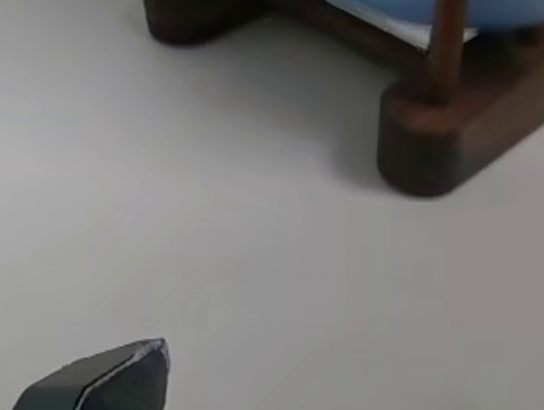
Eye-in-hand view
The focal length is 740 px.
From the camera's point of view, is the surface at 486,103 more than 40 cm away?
no
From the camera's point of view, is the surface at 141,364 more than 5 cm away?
yes
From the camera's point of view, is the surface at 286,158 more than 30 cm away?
no
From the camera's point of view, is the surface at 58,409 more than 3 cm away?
yes
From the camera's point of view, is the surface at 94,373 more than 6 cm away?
yes
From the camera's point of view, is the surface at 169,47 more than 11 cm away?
yes
